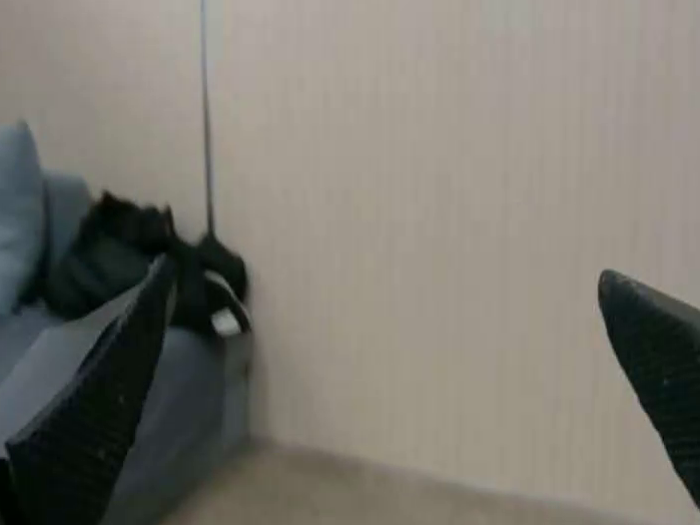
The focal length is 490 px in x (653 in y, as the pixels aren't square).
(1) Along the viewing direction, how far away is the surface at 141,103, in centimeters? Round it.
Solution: 134 centimeters, roughly.
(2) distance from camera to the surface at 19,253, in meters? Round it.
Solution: Roughly 1.24 meters.
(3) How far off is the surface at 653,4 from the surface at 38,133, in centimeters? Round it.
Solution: Just about 162 centimeters.
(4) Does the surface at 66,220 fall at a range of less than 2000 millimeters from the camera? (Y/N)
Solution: Y
